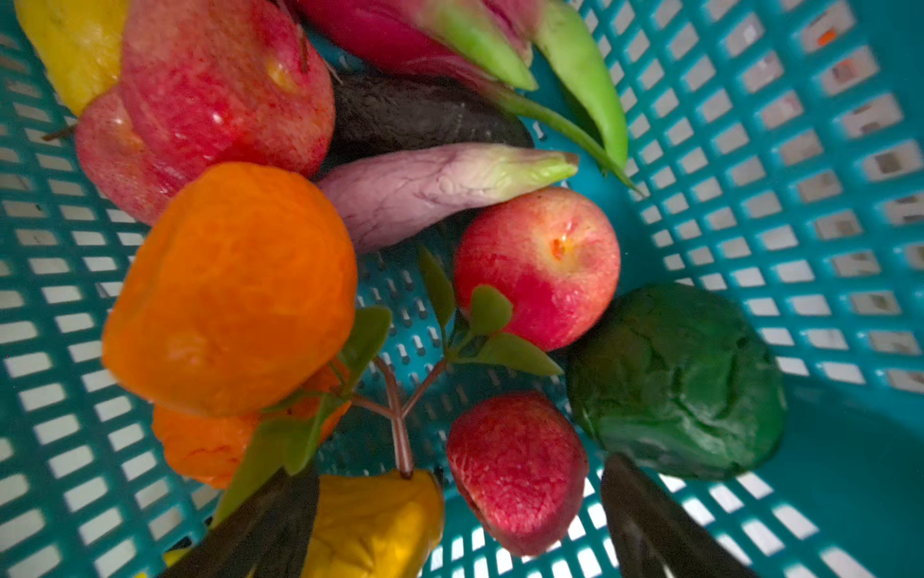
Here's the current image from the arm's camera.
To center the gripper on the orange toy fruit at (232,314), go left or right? For the orange toy fruit at (232,314), it's left.
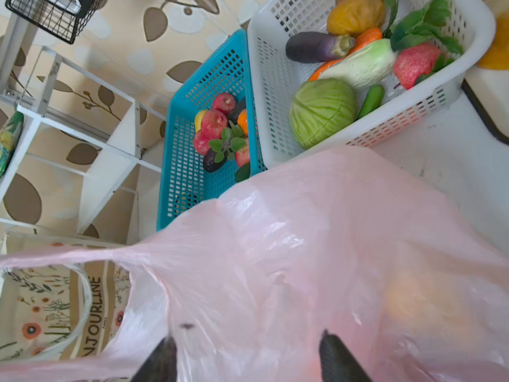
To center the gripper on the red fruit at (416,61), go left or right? For the red fruit at (416,61), it's right.
